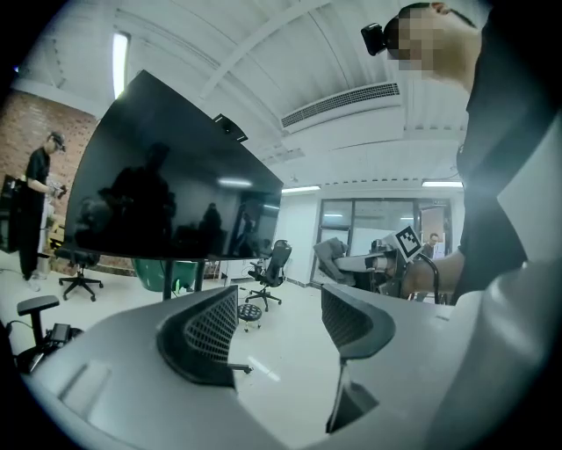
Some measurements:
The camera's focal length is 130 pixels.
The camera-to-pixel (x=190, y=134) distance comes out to 0.46 metres.
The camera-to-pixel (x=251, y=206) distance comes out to 0.89 metres.
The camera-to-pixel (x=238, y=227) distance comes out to 0.80 metres.
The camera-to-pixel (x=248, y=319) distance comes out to 1.35 metres.
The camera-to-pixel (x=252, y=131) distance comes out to 1.94 metres.
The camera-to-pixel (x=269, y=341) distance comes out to 1.22 metres.
